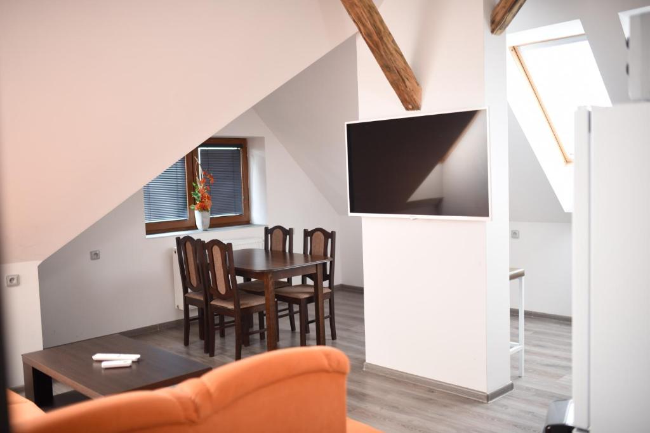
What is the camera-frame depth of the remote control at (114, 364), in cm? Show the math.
Edge pixels: (100, 365), (132, 363)
Physical span across the view ~ 17.5 cm
Apparent span = sqrt((132 - 100)**2 + (365 - 363)**2) = 32 px
Focal length ~ 590 px
Depth = focal length * physical span / apparent span = 590 * 17.5 / 32 = 322.7 cm
